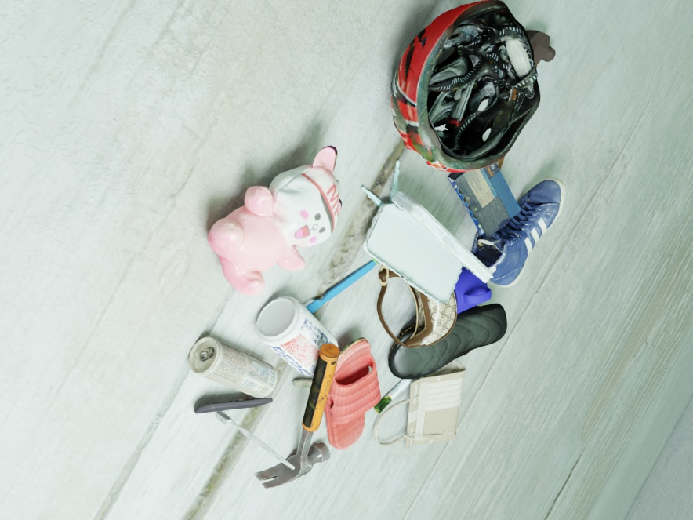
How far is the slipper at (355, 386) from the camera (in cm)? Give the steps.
Edge pixels: (367, 340), (338, 450)
True size across the view: about 19.2 cm
Size in the image = sqrt((367 - 338)^2 + (450 - 340)^2) = 114 px
Focal length: about 720 px
Depth = focal length * true size / size in the image = 720 * 19.2 / 114 = 121.3 cm
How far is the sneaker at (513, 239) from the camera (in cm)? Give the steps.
Edge pixels: (556, 179), (489, 282)
True size across the view: about 23.3 cm
Size in the image = sqrt((556 - 489)^2 + (282 - 179)^2) = 123 px
Depth = focal length * true size / size in the image = 720 * 23.3 / 123 = 136.4 cm
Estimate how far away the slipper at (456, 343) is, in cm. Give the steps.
Edge pixels: (390, 370), (506, 316)
True size across the view: about 24.1 cm
Size in the image = sqrt((506 - 390)^2 + (370 - 316)^2) = 128 px
Depth = focal length * true size / size in the image = 720 * 24.1 / 128 = 135.6 cm
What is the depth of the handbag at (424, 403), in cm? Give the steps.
Edge pixels: (372, 431), (462, 386)
True size across the view: about 19.5 cm
Size in the image = sqrt((462 - 372)^2 + (431 - 386)^2) = 101 px
Depth = focal length * true size / size in the image = 720 * 19.5 / 101 = 139.0 cm
